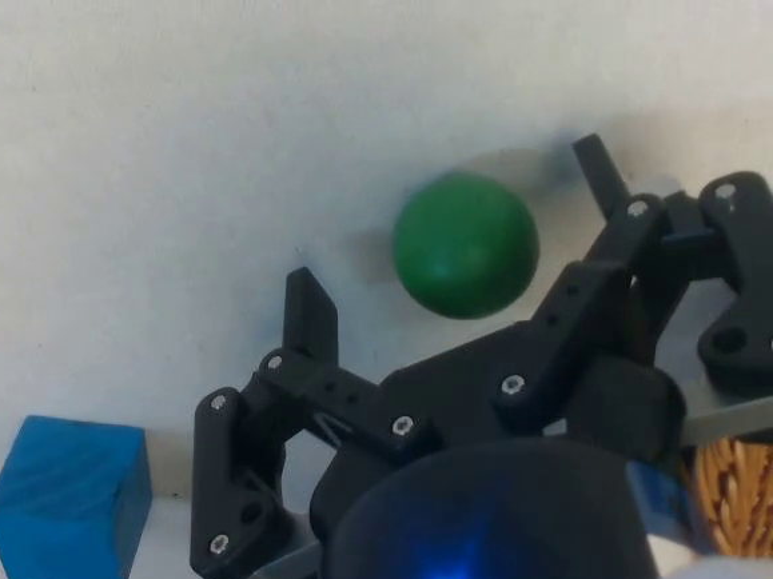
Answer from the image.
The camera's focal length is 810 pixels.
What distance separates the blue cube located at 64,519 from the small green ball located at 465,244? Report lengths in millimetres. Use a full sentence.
The distance from the blue cube located at 64,519 to the small green ball located at 465,244 is 190mm.
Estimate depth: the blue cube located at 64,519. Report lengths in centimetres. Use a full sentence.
The blue cube located at 64,519 sits 30.9cm from the camera.
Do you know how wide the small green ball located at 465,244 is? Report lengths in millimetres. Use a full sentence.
For the small green ball located at 465,244, the width is 41mm.
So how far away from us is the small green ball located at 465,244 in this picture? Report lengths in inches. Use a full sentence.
The camera sees the small green ball located at 465,244 at a depth of 8.7in.
